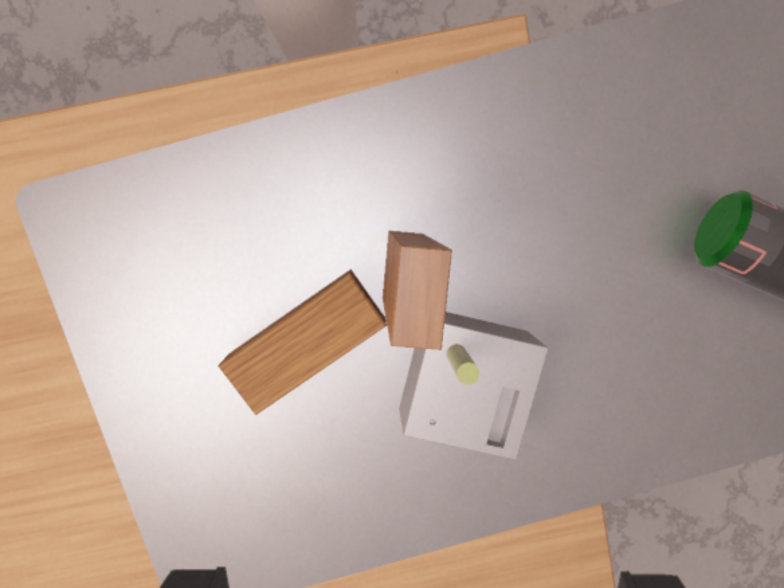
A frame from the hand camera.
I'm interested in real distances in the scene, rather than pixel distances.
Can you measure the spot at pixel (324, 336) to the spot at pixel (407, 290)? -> 0.134 m
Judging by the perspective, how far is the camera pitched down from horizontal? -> 82°
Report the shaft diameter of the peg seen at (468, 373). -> 0.012 m
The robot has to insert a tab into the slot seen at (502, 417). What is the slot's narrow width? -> 0.012 m
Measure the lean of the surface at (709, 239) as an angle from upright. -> 0°
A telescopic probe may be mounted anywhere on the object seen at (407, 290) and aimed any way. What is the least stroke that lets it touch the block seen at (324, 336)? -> 0.006 m
